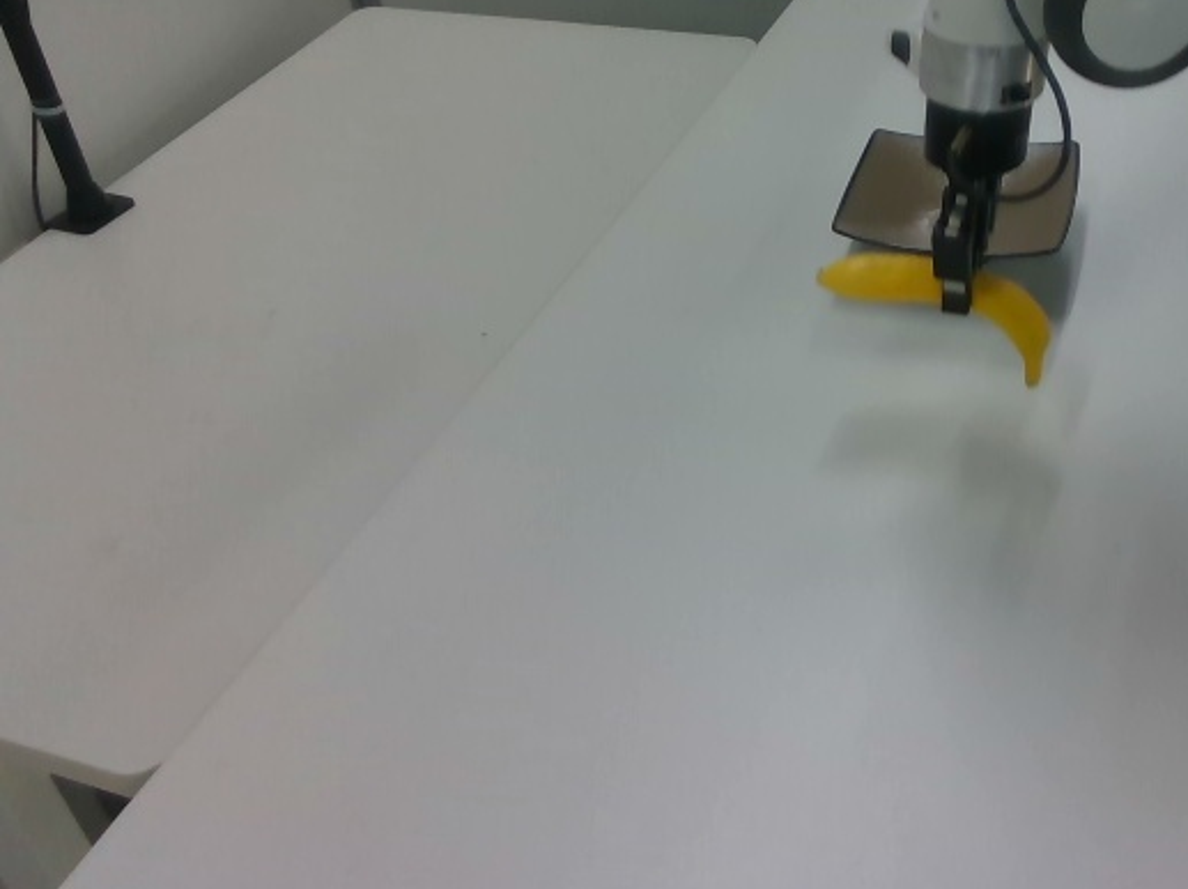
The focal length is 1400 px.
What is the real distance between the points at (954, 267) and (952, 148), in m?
0.09
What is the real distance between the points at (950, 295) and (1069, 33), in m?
0.27
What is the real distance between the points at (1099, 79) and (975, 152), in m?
0.14
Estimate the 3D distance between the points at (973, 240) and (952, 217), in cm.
4.3
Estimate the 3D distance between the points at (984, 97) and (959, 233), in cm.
9.8
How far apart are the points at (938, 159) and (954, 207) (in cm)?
3.6
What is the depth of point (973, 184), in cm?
100.0
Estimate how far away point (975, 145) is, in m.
0.98
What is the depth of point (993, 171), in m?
0.99
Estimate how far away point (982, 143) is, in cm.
98.0
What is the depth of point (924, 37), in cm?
96.7
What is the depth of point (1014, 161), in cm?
99.8
